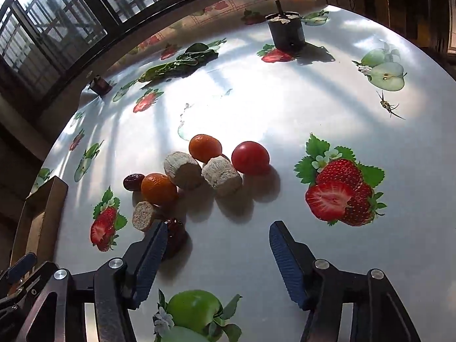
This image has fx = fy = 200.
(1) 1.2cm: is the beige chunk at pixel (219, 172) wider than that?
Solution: Yes.
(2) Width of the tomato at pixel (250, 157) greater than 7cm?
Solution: No.
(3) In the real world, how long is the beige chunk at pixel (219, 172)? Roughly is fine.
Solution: 4cm.
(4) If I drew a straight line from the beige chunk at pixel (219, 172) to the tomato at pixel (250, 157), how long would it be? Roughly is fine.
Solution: 3cm.
